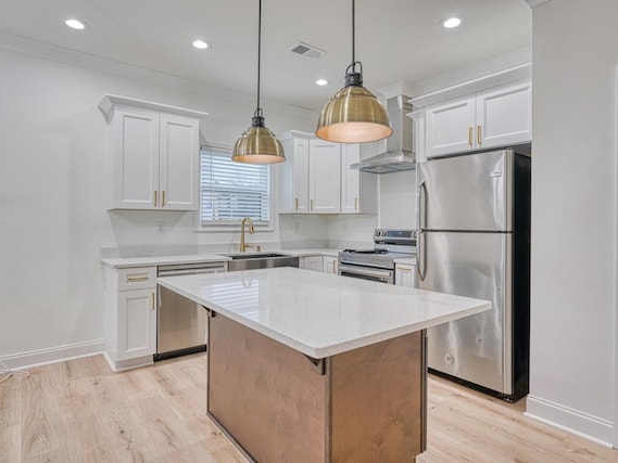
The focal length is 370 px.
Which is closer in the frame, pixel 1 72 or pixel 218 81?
pixel 1 72

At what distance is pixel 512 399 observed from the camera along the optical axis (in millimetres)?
2632

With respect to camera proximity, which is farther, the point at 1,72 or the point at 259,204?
the point at 259,204

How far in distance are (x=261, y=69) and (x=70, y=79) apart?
1758mm

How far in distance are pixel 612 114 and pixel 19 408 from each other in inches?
165

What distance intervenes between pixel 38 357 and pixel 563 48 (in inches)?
185

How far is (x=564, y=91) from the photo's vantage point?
2267 mm

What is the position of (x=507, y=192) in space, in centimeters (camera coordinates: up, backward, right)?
(27, -257, 139)

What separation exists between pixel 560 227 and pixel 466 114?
1194 mm

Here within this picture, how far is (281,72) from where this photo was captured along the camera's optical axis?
385 cm

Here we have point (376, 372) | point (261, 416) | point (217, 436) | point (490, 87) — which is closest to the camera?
point (376, 372)

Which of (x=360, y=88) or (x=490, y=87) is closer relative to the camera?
(x=360, y=88)

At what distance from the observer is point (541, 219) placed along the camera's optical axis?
2378mm

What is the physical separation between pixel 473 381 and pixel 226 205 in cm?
315

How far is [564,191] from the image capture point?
7.44 feet

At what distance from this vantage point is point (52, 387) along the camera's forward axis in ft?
9.63

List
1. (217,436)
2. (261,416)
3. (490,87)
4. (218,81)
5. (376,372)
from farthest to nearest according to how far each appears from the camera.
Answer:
(218,81) → (490,87) → (217,436) → (261,416) → (376,372)

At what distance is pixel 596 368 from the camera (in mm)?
2137

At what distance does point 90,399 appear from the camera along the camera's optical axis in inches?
108

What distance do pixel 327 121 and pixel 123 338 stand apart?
2.73 m

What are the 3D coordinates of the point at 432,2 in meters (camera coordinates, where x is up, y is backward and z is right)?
(1.62, -2.61, 0.88)

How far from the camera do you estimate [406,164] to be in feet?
13.0

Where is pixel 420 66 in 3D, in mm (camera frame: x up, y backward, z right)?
(1646, -3689, 1117)
